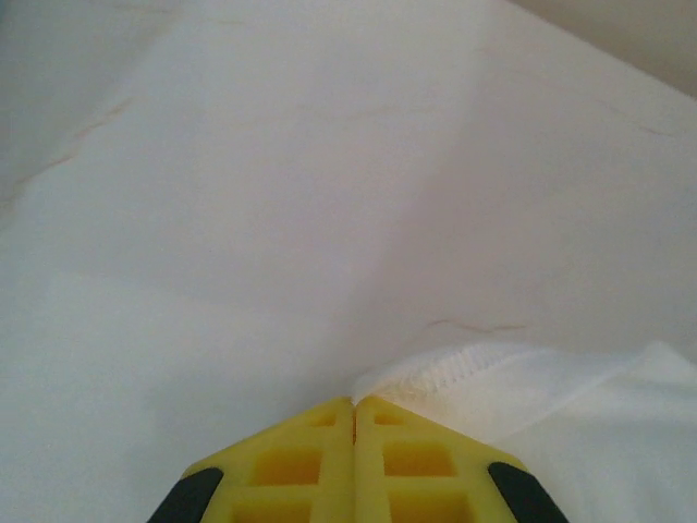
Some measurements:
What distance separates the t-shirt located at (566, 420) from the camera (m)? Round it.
0.26 metres
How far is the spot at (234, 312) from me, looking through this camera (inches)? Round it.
8 inches
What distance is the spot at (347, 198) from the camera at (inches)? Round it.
10 inches
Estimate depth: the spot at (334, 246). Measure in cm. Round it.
24 centimetres
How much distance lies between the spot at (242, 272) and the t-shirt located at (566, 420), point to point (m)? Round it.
0.21 metres
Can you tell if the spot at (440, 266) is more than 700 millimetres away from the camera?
no
